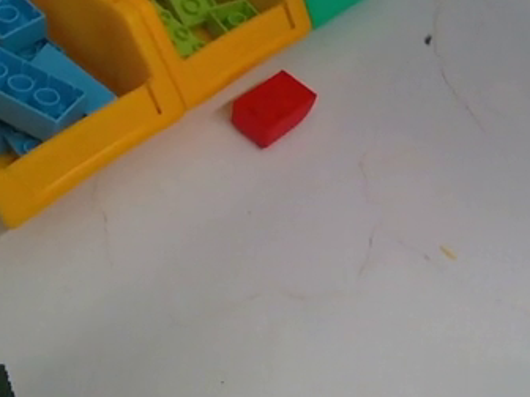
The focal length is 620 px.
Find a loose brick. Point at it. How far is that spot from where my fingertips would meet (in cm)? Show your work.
Where the fingertips would meet: at (317, 396), depth: about 9.4 cm
Loose brick: at (273, 107), depth: about 39.6 cm
Ahead = object depth - fingertip depth = 39.6 - 9.4 = 30.2 cm
Right of the fingertips: about -2.3 cm
Down from the fingertips: about -7.2 cm
Total distance = sqrt(ahead^2 + right^2 + down^2) = sqrt(30.2^2 + (-2.3)^2 + (-7.2)^2) = 31.1 cm
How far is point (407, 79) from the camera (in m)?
0.47
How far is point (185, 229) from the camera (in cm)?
35.7
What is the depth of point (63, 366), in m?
0.30
